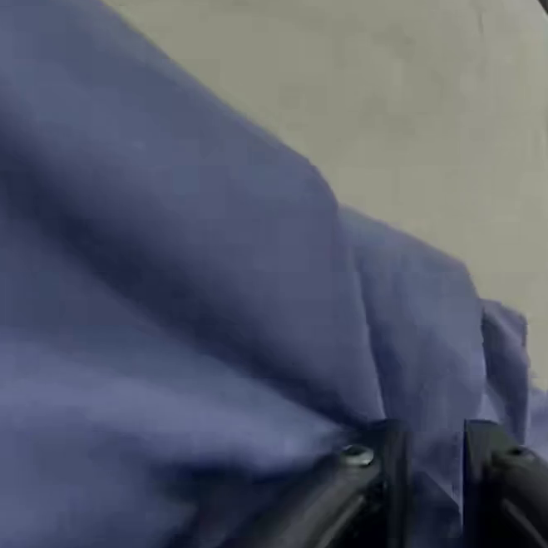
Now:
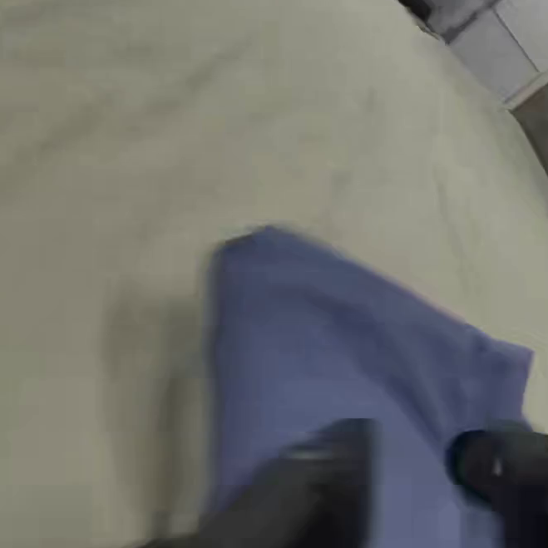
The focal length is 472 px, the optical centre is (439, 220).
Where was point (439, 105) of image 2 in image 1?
out of view
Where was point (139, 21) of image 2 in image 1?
[390, 0]
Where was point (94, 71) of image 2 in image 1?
[364, 52]
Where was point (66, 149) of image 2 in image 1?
[353, 144]
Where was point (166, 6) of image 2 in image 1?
out of view
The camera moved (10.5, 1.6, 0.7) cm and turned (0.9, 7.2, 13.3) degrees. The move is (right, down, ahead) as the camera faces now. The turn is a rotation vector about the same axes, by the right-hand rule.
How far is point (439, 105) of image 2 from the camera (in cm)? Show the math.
In image 1: out of view, so can't triangulate
Estimated depth ≈ 76.8 cm
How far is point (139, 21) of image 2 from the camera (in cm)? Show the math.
In image 1: (390, 0)
Lens distortion: too large to triangulate
Estimated depth ≈ 25.2 cm
